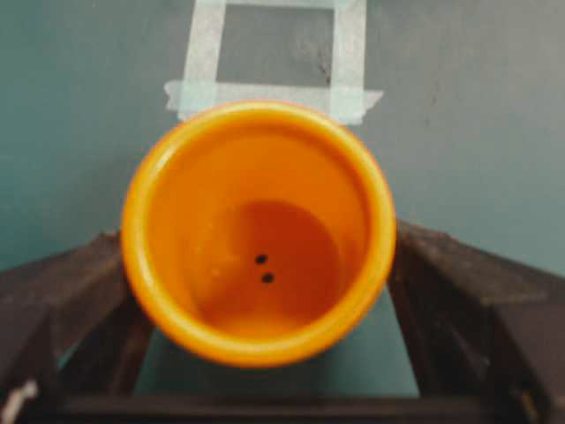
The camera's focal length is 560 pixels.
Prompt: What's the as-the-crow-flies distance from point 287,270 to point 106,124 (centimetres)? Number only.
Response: 7.1

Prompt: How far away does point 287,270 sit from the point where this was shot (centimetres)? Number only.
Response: 15.9

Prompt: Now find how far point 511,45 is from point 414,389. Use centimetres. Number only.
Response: 11.5

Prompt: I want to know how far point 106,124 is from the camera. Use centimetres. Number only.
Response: 17.1

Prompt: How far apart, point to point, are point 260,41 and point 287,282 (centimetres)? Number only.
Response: 8.0

